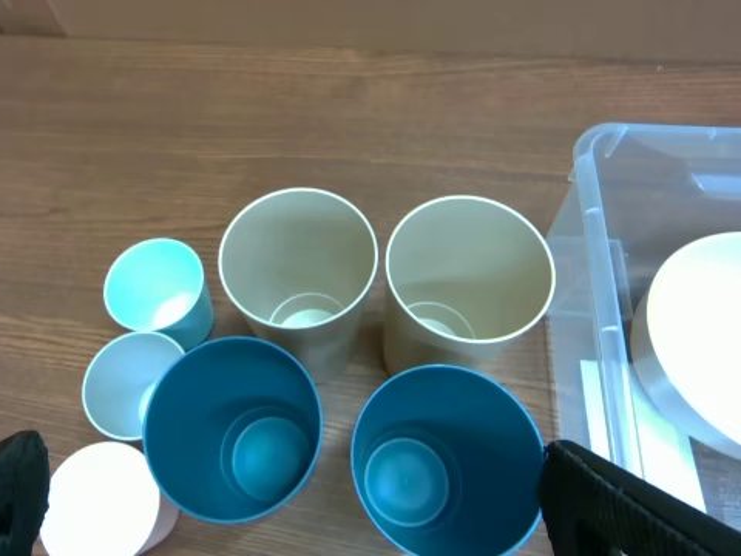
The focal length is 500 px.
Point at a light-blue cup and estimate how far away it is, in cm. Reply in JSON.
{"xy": [158, 298], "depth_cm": 42.7}
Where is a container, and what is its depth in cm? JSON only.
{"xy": [675, 184], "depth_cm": 37.4}
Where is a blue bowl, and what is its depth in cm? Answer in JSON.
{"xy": [232, 427], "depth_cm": 36.9}
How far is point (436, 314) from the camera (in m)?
0.43
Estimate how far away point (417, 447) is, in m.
0.36
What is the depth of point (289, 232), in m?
0.34
